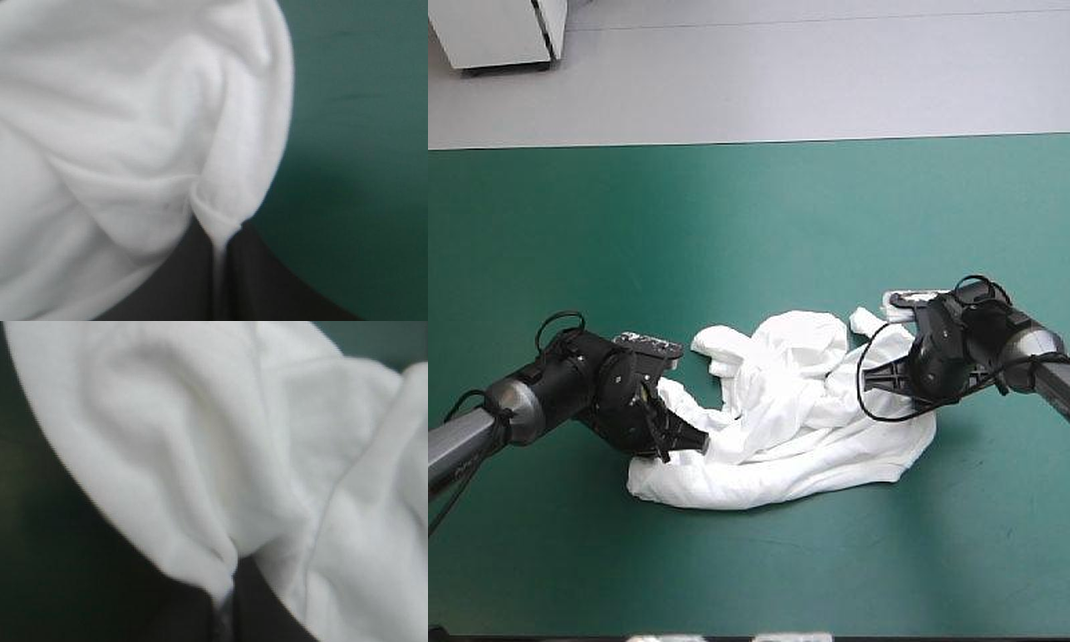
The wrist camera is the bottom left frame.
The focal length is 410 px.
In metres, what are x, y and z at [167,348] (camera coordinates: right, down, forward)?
(-0.010, -0.029, 0.090)

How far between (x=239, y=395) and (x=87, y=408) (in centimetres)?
3.5

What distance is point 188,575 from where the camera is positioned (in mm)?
100

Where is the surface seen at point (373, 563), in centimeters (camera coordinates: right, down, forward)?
(4.5, 2.3, 11.7)

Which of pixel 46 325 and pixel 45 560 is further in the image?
pixel 45 560

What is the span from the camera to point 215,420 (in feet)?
0.314

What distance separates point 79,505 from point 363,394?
0.270 feet

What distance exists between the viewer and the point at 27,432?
0.354 ft

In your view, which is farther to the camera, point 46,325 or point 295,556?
point 295,556

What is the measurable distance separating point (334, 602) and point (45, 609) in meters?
0.085

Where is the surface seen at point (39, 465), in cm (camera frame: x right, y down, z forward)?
(-4.6, -0.4, 11.1)

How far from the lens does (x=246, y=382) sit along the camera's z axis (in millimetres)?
94

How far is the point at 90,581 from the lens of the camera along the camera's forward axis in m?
0.123

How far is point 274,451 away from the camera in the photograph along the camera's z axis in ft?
0.329

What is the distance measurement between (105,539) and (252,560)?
43 mm

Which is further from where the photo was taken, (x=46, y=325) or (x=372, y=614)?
(x=372, y=614)

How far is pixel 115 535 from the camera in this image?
0.118 meters

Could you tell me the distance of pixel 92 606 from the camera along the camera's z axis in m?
0.125

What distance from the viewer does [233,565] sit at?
104 mm

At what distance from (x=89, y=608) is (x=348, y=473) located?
0.086 metres
